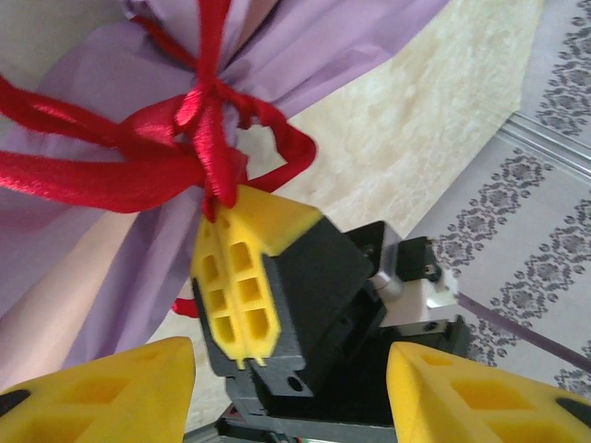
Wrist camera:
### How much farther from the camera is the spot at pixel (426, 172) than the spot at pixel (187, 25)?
My estimate is 0.388 m.

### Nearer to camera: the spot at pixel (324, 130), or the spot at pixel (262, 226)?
Looks like the spot at pixel (262, 226).

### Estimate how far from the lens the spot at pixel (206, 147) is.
The depth is 0.109 m.

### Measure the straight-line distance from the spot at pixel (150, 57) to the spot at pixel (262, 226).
About 0.064 m apart.

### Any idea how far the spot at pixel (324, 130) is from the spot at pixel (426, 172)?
About 0.277 m apart.

